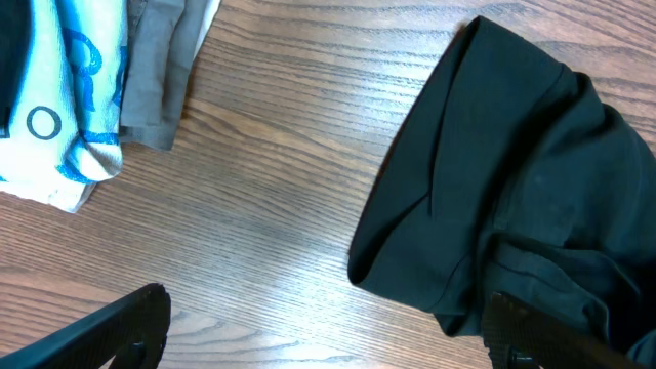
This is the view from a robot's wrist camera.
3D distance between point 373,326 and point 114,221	0.21 m
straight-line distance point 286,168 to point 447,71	0.12 m
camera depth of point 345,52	0.21 m
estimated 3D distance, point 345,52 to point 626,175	0.20 m
